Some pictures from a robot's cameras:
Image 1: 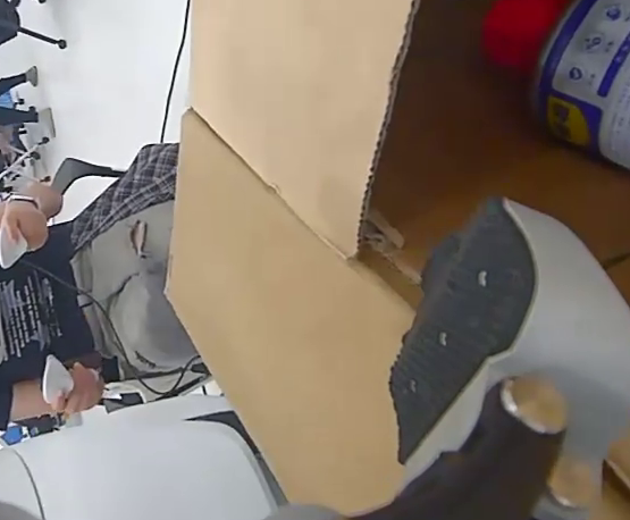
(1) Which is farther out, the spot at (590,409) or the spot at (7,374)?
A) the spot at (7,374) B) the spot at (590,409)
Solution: A) the spot at (7,374)
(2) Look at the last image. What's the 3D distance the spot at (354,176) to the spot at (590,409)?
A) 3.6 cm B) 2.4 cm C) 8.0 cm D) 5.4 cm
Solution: C) 8.0 cm
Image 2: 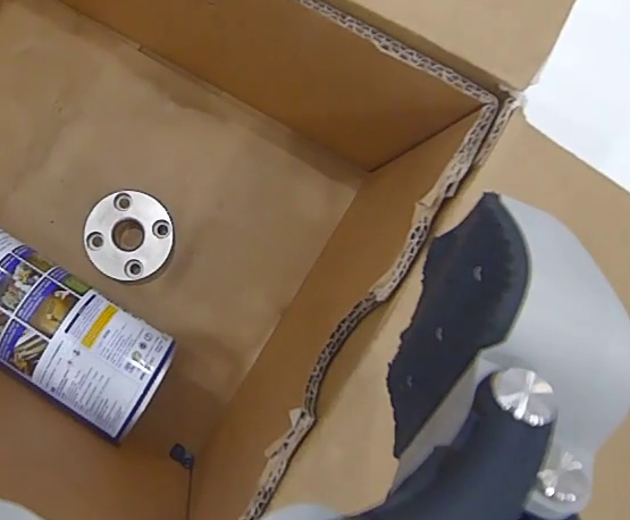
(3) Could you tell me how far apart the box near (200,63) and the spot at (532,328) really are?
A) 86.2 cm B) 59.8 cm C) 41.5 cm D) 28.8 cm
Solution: D) 28.8 cm
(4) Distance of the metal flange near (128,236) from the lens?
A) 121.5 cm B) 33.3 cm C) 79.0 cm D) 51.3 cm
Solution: B) 33.3 cm
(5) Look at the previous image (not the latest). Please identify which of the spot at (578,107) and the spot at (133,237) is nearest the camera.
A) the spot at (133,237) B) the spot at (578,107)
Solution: B) the spot at (578,107)
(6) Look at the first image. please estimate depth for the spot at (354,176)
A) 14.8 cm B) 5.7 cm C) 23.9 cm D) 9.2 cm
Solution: A) 14.8 cm
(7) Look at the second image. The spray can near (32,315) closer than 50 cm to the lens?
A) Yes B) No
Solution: A) Yes
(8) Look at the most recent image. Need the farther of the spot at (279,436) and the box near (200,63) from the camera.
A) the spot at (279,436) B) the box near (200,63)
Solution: B) the box near (200,63)
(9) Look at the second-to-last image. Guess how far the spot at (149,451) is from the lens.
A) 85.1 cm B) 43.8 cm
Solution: B) 43.8 cm
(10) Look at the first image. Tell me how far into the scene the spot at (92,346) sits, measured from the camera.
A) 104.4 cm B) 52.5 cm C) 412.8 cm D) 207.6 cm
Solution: A) 104.4 cm
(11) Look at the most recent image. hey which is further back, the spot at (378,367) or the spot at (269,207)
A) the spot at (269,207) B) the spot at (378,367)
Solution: A) the spot at (269,207)
